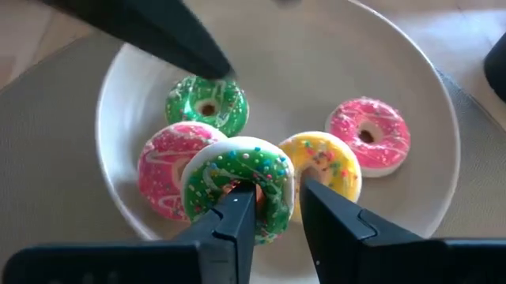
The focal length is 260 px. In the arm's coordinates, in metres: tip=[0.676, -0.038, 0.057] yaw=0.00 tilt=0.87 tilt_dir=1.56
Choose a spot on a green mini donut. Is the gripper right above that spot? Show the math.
Green mini donut: at (240, 163)
Going straight down, the gripper lands at: (281, 186)
Gap right in the image ≈ -0.016 m
Gap up in the image ≈ 0.000 m
Image right, in the arm's axes = (cos(yaw), sin(yaw)) = (cos(0.00), sin(0.00)) = (1.000, 0.000)
Image up, in the arm's axes = (-sin(yaw), cos(yaw)) = (0.000, 1.000)
Move = gap right × image right + gap up × image up = -0.016 × (1.000, 0.000) + 0.000 × (0.000, 1.000) = (-0.016, 0.000) m
Goal = tip + move = (0.676, -0.038) + (-0.016, 0.000) = (0.660, -0.038) m
Length of the move = √((-0.016)² + 0.000²) = 0.016 m
Lined up (within 0.02 m)? 0.016 < 0.02, so yes
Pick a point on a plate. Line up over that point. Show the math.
Plate: at (411, 87)
Going straight down, the gripper lands at: (281, 186)
Gap right in the image ≈ 0.089 m
Gap up in the image ≈ 0.073 m
Image right, in the arm's axes = (cos(yaw), sin(yaw)) = (cos(0.00), sin(0.00)) = (1.000, 0.000)
Image up, in the arm's axes = (-sin(yaw), cos(yaw)) = (0.000, 1.000)
Move = gap right × image right + gap up × image up = 0.089 × (1.000, 0.000) + 0.073 × (0.000, 1.000) = (0.089, 0.073) m
Goal = tip + move = (0.676, -0.038) + (0.089, 0.073) = (0.765, 0.035) m
Length of the move = √(0.089² + 0.073²) = 0.115 m
Already lined up (within 0.02 m)? 0.115 ≥ 0.02, so no
